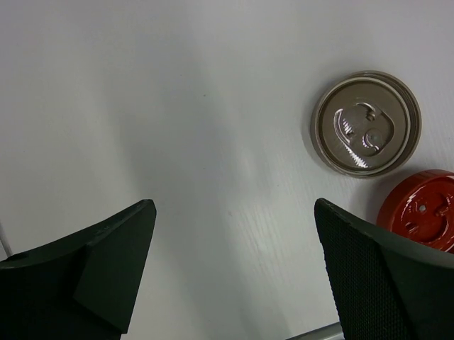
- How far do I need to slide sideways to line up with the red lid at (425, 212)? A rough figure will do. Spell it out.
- eight inches right
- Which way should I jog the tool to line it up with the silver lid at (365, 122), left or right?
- right
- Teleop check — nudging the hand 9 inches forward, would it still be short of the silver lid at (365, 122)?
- no
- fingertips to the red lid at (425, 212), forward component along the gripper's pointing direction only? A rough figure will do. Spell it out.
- three inches
